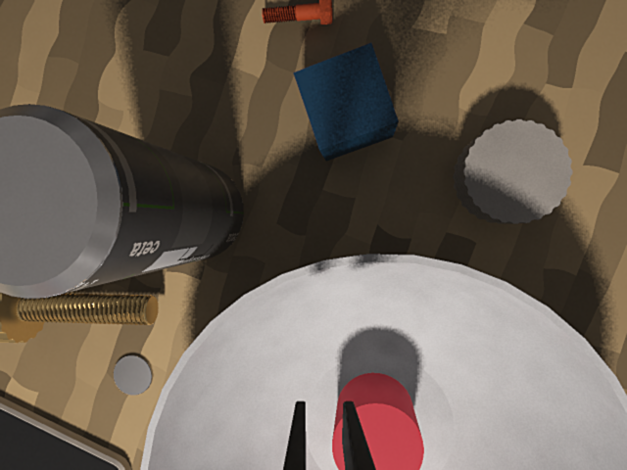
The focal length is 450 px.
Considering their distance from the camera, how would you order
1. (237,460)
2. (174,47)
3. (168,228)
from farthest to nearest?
(174,47)
(237,460)
(168,228)

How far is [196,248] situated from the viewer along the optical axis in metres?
0.190

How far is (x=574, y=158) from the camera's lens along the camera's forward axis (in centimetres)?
22.9

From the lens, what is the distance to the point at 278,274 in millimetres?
247

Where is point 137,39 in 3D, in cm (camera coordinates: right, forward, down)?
(-9.9, 25.2, -11.0)

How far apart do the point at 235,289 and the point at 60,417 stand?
13.2 cm

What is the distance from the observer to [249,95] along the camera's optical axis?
0.807 feet

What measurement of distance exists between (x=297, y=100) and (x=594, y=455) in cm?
21.6

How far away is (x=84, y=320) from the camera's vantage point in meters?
0.236

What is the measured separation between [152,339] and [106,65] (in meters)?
0.159

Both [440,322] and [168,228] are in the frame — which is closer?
[168,228]

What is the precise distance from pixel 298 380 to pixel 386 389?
5.0 centimetres

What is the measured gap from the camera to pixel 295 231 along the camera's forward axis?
24.5 centimetres

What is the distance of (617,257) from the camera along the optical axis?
228 mm

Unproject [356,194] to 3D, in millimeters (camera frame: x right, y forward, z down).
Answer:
(23, 241, -22)

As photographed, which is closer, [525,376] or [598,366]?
[598,366]

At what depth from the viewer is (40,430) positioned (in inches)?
10.09

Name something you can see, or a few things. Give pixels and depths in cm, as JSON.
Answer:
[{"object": "can", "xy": [101, 205], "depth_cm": 11.6}, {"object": "cylinder", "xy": [382, 422], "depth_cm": 19.9}, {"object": "block", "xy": [347, 102], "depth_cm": 20.3}, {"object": "bowl", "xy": [407, 329], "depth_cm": 23.2}, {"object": "coin", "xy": [132, 374], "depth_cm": 25.6}, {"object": "cap", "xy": [512, 172], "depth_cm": 20.8}]
